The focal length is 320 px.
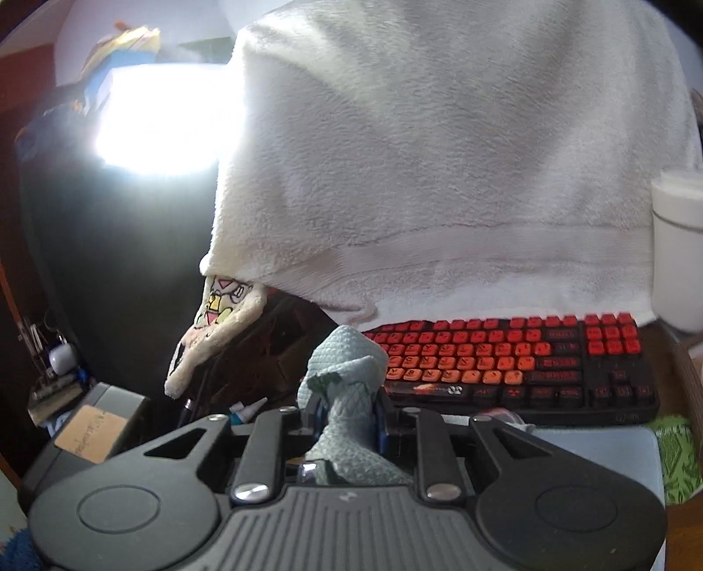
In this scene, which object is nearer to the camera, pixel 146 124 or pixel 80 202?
pixel 80 202

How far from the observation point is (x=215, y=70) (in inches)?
16.32

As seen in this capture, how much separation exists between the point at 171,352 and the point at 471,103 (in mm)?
447

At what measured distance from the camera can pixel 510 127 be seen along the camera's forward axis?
0.234 m

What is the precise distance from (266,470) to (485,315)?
1.034 feet

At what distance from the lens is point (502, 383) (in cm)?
23.6

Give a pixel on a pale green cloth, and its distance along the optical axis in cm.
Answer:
[347, 374], 11.7 cm

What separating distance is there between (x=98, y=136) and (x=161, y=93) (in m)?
0.124

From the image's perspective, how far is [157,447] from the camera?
0.222 feet

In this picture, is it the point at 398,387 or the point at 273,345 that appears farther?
the point at 273,345

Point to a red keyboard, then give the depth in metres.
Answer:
[505,365], 0.248 metres

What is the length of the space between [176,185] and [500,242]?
0.420m

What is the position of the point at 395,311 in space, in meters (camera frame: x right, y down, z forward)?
(0.055, -0.009, 0.379)

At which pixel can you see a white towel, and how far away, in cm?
[440, 154], 27.6 cm

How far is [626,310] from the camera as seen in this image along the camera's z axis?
0.806ft

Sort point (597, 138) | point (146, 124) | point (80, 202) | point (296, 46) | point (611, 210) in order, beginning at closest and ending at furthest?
1. point (597, 138)
2. point (611, 210)
3. point (296, 46)
4. point (80, 202)
5. point (146, 124)

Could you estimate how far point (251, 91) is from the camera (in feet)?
0.935

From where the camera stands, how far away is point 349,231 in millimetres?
340

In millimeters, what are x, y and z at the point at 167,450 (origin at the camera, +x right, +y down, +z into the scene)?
(-46, 34, 70)

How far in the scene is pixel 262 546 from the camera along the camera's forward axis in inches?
1.62
